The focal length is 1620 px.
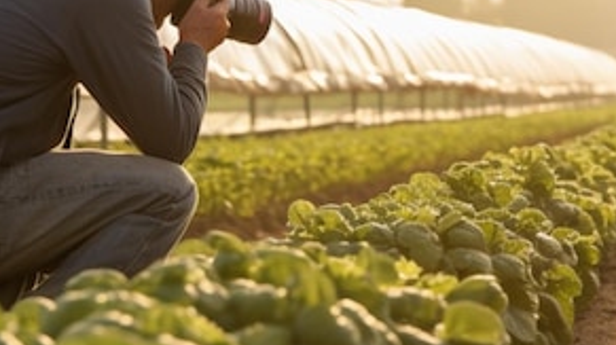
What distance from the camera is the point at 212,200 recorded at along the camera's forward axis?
35.3ft

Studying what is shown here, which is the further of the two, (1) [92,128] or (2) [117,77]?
(1) [92,128]

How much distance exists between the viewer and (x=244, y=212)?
11282 millimetres

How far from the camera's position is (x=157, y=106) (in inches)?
175

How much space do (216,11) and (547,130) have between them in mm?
21239

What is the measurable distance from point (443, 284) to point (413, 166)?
1347cm

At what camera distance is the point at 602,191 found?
9346 millimetres

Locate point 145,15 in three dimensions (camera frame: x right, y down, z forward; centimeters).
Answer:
(-43, -42, 432)

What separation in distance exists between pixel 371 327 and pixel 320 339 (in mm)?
150

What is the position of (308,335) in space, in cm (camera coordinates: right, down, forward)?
(0, 28, 275)

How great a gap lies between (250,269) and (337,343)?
1.69 ft

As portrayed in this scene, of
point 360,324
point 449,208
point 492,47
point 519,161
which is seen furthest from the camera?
point 492,47

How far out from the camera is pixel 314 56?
22769mm

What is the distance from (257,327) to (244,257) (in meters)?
0.50

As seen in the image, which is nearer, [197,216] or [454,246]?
[454,246]

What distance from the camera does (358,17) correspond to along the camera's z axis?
28621 mm

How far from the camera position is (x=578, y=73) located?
55.5 m

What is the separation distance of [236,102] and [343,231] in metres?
31.1

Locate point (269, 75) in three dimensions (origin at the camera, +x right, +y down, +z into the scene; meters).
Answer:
(-0.47, -1.19, 19.90)

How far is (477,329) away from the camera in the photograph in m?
3.22

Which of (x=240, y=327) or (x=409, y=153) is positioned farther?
(x=409, y=153)

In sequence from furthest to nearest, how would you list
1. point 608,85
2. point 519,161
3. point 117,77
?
point 608,85
point 519,161
point 117,77

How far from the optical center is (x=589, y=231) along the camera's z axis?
6.97m
